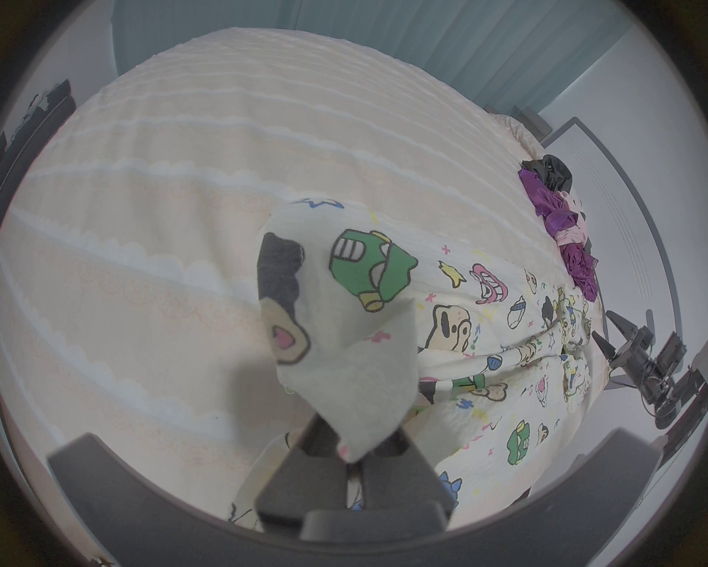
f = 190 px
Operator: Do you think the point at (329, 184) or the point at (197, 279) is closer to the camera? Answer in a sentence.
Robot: The point at (197, 279) is closest.
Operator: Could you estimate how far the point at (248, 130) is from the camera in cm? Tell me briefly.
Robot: Estimated at 13.3 cm.
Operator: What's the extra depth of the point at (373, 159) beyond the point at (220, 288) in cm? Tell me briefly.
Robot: 7.5 cm.
